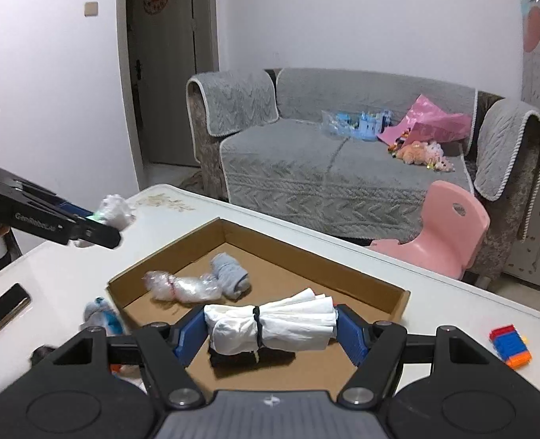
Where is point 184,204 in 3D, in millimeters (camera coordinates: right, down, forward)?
(-194, -35, 649)

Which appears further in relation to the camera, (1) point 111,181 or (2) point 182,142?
(2) point 182,142

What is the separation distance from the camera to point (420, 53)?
1247 millimetres

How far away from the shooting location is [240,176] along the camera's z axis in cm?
138.9

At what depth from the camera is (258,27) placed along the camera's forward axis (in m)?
1.692

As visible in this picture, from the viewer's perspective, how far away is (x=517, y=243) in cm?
91.4

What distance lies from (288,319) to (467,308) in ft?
1.171

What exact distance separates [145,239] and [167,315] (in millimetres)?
224

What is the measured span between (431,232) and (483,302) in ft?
1.657

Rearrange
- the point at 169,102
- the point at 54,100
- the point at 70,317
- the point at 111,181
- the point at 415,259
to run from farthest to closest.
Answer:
the point at 169,102 > the point at 111,181 > the point at 54,100 > the point at 415,259 > the point at 70,317

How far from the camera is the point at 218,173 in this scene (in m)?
1.511

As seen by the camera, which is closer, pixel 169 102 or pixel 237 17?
pixel 237 17

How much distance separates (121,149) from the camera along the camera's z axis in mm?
1543

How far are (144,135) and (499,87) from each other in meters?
2.783

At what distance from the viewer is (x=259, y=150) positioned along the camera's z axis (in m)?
1.308

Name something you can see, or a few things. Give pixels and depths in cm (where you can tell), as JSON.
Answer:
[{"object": "black band", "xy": [259, 327]}, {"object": "black roll", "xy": [251, 358], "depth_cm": 27.4}]

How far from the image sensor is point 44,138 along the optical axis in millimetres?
1136

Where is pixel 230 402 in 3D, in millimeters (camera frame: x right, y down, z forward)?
(-8, 37, 52)
